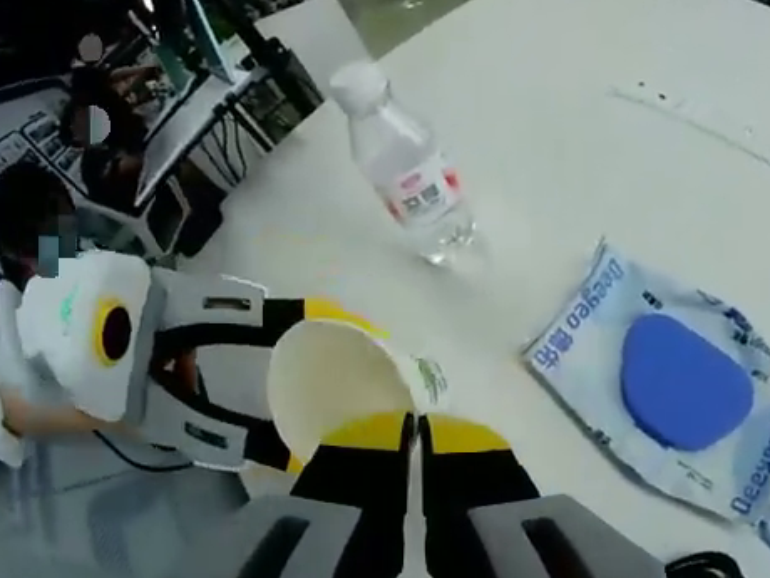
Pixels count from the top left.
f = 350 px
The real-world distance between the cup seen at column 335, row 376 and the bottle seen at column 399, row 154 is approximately 14 centimeters.
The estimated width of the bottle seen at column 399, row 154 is 5 centimeters.
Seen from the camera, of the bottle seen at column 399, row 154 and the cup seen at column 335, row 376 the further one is the bottle.
